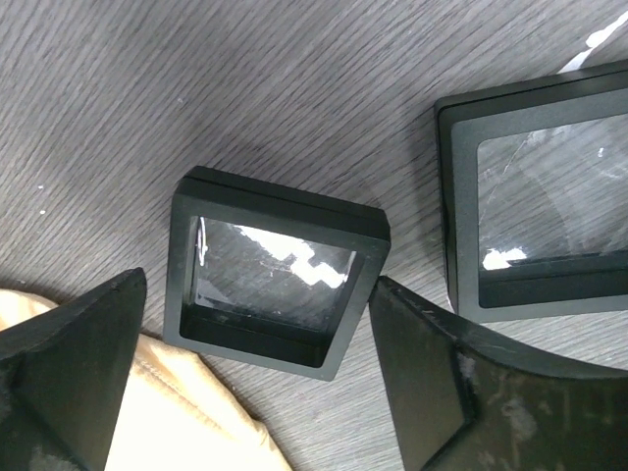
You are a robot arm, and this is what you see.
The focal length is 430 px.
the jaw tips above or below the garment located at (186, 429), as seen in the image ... Above
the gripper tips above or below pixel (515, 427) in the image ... Above
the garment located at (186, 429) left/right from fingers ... Left: 3.3 cm
